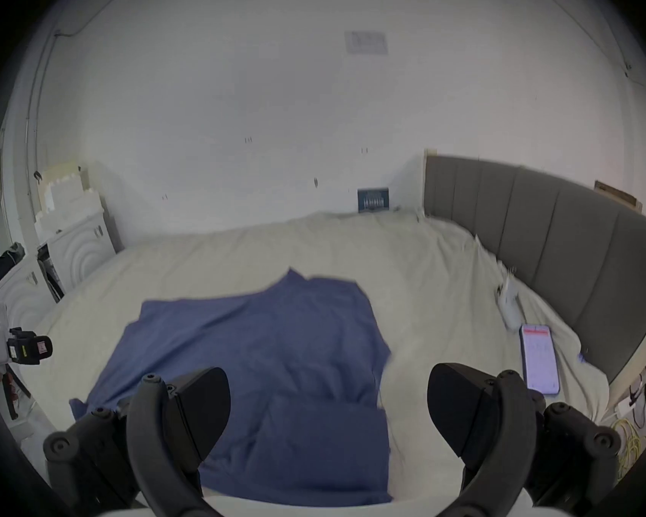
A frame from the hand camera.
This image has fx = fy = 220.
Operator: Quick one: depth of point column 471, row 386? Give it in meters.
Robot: 0.058 meters or so.
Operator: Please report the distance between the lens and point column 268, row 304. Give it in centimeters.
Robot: I'd estimate 47.6 centimeters.
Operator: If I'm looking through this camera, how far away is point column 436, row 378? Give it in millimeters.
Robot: Somewhere near 85 millimeters.
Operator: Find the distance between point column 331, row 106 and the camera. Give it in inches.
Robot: 36.8 inches, roughly.
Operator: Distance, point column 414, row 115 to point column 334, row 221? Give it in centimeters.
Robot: Looks like 74.2 centimeters.
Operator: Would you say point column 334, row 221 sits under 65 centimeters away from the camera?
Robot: No
